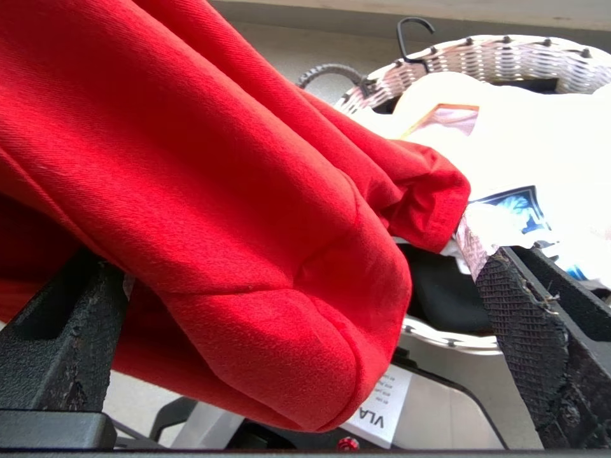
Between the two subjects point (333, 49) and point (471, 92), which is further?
point (333, 49)

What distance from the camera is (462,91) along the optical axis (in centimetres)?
48.8

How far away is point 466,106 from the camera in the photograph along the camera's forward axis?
1.590 feet

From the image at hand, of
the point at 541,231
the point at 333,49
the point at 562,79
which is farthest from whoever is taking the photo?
the point at 333,49

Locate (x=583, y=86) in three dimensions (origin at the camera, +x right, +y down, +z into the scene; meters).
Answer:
(0.314, -0.161, 0.491)

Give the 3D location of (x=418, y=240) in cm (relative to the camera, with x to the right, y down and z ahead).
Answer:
(12.0, 1.2, 45.2)

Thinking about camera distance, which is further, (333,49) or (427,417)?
(333,49)

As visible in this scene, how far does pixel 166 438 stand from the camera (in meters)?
0.633

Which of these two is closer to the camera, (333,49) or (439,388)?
(439,388)

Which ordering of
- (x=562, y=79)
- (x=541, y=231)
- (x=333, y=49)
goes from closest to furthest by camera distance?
(x=541, y=231) → (x=562, y=79) → (x=333, y=49)

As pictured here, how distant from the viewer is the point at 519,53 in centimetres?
49.6

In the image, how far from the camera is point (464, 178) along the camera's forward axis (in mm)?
451

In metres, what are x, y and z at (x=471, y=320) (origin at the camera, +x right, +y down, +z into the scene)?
(0.176, 0.097, 0.454)

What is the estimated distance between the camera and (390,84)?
0.552m

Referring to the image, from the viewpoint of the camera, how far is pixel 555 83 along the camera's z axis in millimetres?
509

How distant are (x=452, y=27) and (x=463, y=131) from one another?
17.42 inches

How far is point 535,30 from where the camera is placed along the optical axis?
767 millimetres

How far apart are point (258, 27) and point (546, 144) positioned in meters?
0.835

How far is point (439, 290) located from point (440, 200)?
0.333ft

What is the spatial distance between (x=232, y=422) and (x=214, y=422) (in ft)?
0.112

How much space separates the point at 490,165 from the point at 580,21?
45.8cm

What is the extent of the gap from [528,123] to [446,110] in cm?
8.7

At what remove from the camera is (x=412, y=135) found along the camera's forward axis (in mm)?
511
